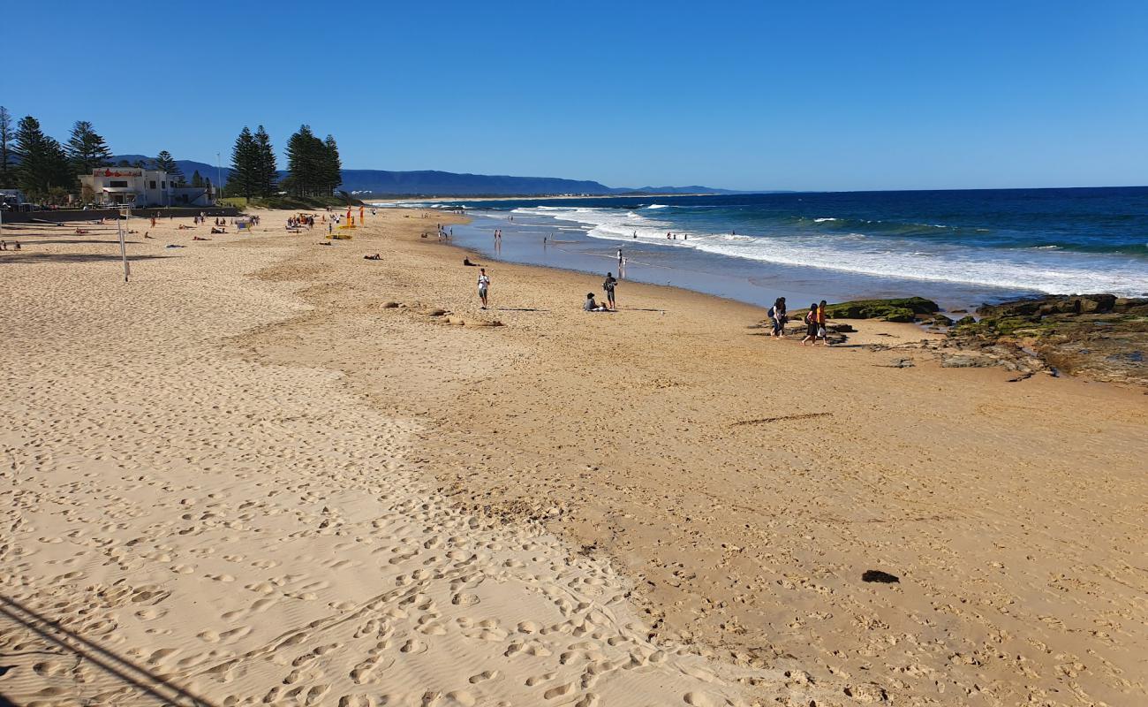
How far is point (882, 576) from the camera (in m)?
6.367
